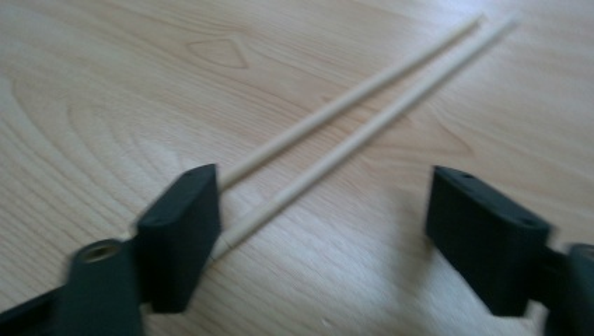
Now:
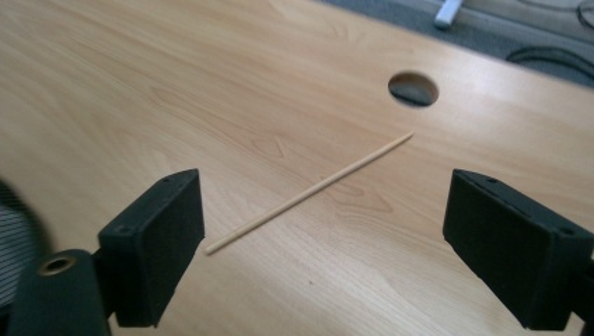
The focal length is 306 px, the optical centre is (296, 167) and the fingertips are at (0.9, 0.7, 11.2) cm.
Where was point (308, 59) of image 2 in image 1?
out of view
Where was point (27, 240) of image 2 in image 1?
out of view
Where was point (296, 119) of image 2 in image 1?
[268, 5]
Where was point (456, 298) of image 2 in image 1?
out of view
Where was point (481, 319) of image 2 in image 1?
out of view
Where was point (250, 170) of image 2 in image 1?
[182, 94]
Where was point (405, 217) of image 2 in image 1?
[499, 162]
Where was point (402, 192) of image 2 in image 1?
[484, 116]
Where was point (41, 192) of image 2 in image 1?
out of view
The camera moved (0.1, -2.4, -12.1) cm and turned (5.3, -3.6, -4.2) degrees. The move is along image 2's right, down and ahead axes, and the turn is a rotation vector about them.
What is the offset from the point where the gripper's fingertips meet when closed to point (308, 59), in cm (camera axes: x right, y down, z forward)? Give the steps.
Match in image 1: out of view, so can't triangulate
Depth ≈ 32.1 cm
Right of the camera = (x - centre x) × depth / focal length = (308 - 296) × 32.1 / 306 = 1.3 cm
Down from the camera = (y - centre y) × depth / focal length = (59 - 167) × 32.1 / 306 = -11.3 cm
From the fingertips = (right, down, depth) - fingertips = (1.3, -11.3, 32.1) - (0.9, 0.7, 11.2) = (0.4, -12.0, 20.9) cm
Would closing now pinch that exact spot? no
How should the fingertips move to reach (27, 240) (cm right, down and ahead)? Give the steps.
Match in image 1: out of view, so can't triangulate
Depth ≈ 20.2 cm
Right of the camera ≈ -18.0 cm
Down from the camera ≈ 4.8 cm
From the fingertips = (right, down, depth) - fingertips = (-18.0, 4.8, 20.2) - (0.9, 0.7, 11.2) = (-18.9, 4.1, 9.0) cm
Would closing now pinch that exact spot? no
